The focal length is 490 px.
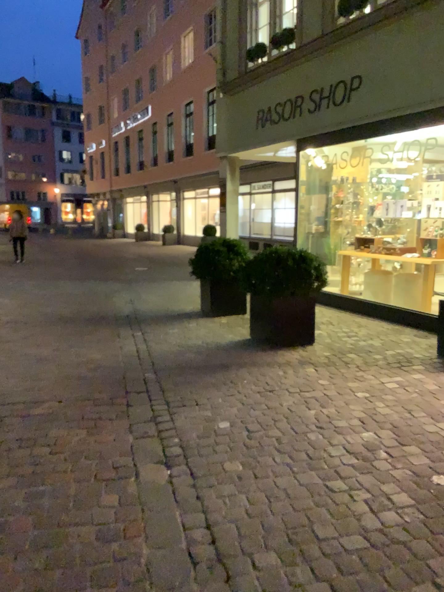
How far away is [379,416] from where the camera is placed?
308 centimetres

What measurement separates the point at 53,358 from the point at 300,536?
2.97 m

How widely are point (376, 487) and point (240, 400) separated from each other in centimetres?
130

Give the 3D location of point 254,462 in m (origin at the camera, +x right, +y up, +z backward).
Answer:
(0.17, -0.90, -2.56)

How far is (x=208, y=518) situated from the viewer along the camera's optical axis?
209 cm

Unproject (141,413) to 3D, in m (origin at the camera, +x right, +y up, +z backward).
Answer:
(-0.52, -0.81, -3.19)

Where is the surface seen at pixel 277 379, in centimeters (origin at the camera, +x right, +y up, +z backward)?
(44, -70, -385)

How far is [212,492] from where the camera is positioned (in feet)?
7.49

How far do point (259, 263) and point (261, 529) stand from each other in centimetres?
296

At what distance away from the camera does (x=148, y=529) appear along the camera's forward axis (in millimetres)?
2008

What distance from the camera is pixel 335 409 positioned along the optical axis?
10.5 ft

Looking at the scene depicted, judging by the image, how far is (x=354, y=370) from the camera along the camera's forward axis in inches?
157

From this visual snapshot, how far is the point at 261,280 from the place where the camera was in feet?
15.5

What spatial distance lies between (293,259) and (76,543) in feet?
10.6

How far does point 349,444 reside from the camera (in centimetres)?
272

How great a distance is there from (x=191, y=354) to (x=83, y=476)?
2276 mm

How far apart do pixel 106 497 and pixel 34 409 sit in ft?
3.86

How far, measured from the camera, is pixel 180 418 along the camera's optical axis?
3.13 metres
